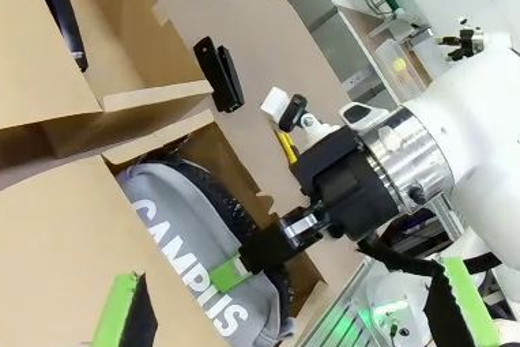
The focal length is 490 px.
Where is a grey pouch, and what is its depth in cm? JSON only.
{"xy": [180, 218], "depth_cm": 44.5}
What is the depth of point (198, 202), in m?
0.45
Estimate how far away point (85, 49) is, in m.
0.56
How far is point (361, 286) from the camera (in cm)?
104.3
